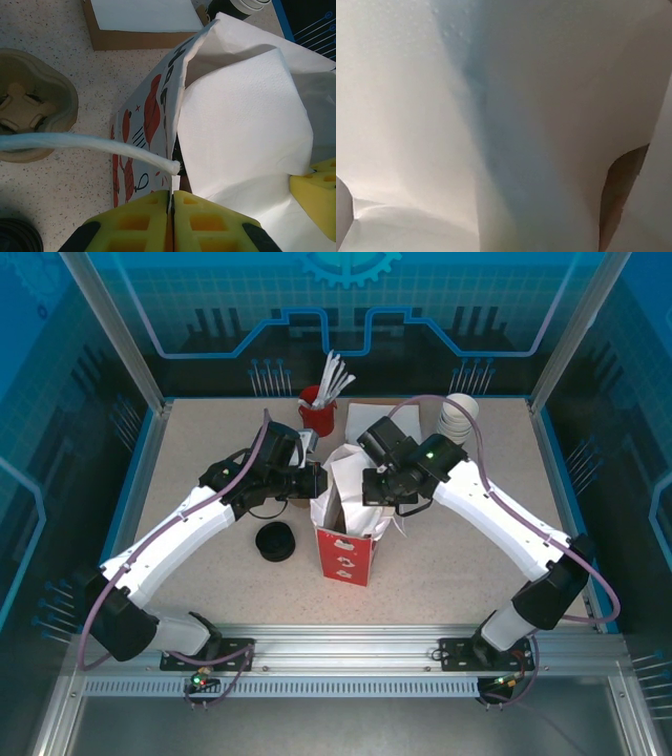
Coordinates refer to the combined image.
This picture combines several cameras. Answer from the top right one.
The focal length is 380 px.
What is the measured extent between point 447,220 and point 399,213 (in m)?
0.016

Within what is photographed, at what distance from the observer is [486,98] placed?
0.087m

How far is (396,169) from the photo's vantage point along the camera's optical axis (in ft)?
0.361

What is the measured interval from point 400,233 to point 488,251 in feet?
0.123

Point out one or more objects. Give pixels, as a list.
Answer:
- takeout coffee (617,193)
- napkin (509,115)

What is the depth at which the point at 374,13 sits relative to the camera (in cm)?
9.0

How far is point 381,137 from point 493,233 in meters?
0.043

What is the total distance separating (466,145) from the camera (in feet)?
0.302

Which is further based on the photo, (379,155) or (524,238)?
(379,155)

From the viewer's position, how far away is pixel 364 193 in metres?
0.122

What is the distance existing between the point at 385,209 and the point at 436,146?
34mm

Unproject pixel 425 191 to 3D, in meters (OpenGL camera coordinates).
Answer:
(-0.022, -0.019, -0.109)

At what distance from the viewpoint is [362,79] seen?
0.100 metres

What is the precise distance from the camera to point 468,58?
0.282ft

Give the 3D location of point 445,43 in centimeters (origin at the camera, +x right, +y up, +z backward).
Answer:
(-1.3, 1.8, -8.6)

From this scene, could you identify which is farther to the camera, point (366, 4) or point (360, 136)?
point (360, 136)

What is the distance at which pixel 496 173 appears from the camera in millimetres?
88
